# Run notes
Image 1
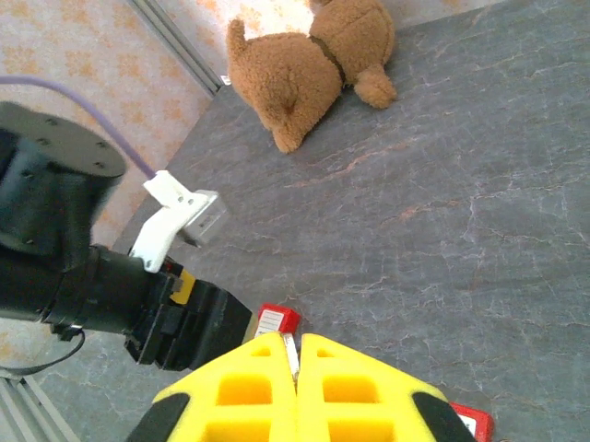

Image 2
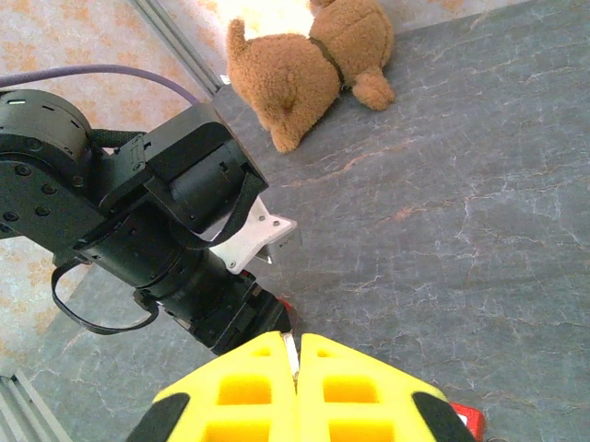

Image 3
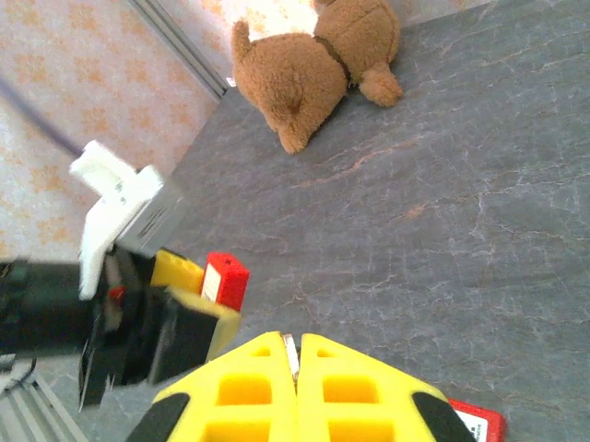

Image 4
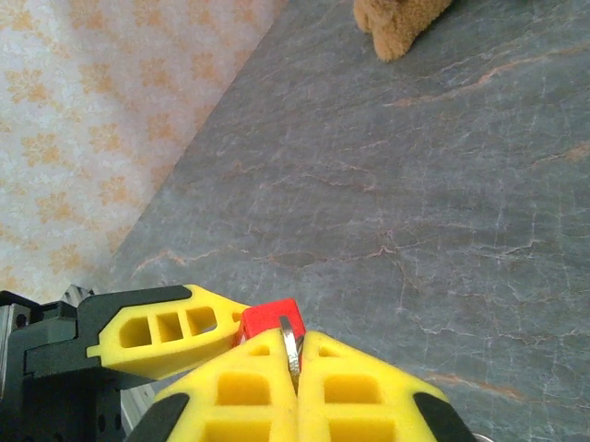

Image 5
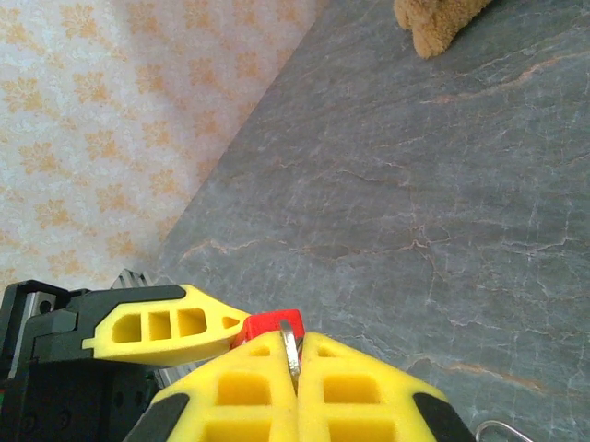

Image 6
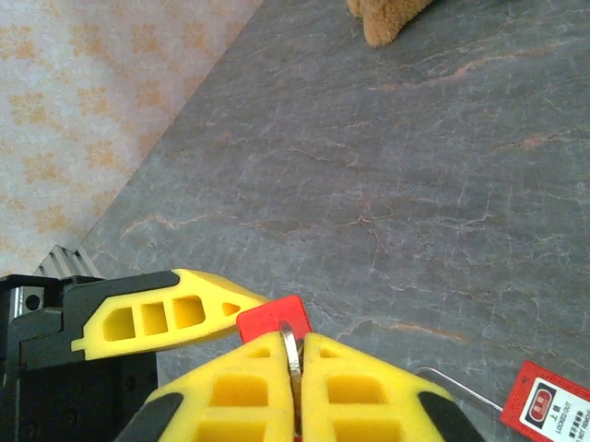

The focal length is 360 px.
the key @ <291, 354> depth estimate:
0.08 metres.
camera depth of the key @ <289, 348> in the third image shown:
0.08 metres.
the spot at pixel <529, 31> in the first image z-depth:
0.42 metres.
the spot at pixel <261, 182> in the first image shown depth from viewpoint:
0.53 metres.
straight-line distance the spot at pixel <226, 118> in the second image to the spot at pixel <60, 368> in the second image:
0.50 metres.
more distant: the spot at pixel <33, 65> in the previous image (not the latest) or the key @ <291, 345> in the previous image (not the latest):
The spot at pixel <33, 65> in the previous image (not the latest).
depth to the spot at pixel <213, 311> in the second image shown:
0.28 metres.
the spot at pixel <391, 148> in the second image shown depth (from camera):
0.43 metres.
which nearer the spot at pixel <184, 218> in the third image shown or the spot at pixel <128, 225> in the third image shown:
The spot at pixel <128, 225> in the third image shown.
